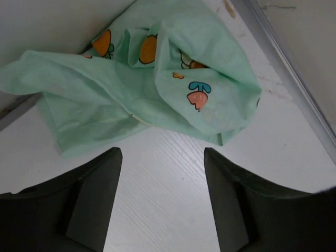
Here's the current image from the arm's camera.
Q: Lateral shift needed to align the end effector with the cloth at (158, 79)? (Unit: centimeters) Format: JSON Positive means right.
A: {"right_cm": -0.5}
Q: Is the cloth at (158, 79) still farther away than 20 centimeters along the line the tool tip is pointing? Format: JSON
A: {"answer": false}
